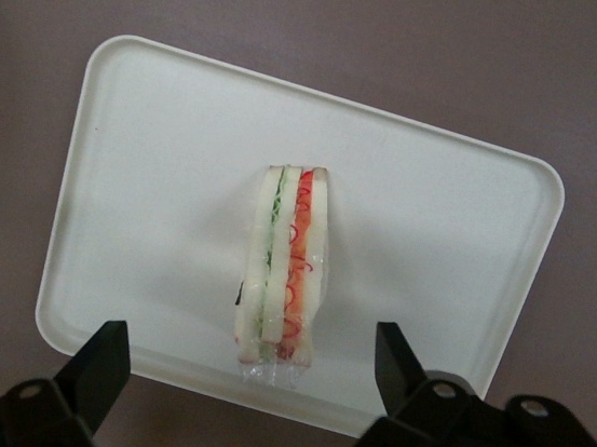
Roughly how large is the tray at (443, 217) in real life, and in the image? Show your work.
True size ≈ 38.4 cm
Edges: (62, 183), (515, 319)
Size in pixels = sqrt((515 - 62)^2 + (319 - 183)^2) = 473 px
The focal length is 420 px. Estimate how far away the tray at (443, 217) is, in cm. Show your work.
Distance from the camera = focal length * true size / size in pixels = 420 * 38.4 / 473 = 34.1 cm
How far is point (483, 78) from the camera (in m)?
0.32
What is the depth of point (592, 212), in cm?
32.9
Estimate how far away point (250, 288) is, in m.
0.27
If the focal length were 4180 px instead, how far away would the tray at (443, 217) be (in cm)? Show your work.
Distance from the camera = focal length * true size / size in pixels = 4180 * 38.4 / 473 = 339.3 cm
